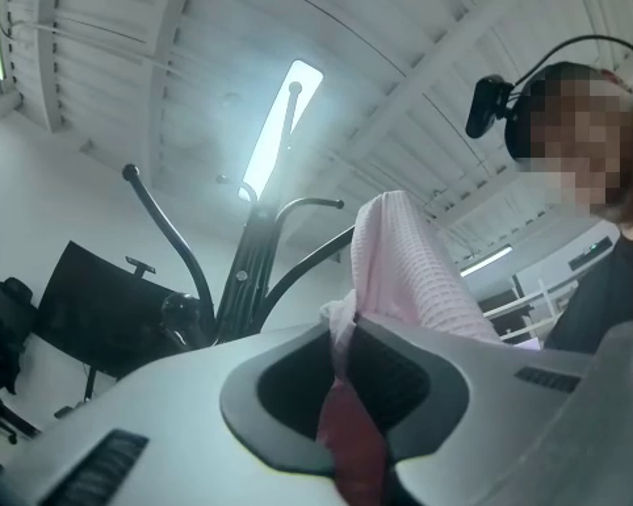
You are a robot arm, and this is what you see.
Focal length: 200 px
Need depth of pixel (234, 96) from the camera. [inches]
47.0 in
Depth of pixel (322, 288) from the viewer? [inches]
98.1 in
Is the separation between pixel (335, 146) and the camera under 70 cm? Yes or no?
no
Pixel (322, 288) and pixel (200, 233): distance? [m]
1.543 m
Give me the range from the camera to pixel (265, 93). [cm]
117.4 cm
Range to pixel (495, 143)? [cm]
120.5 cm
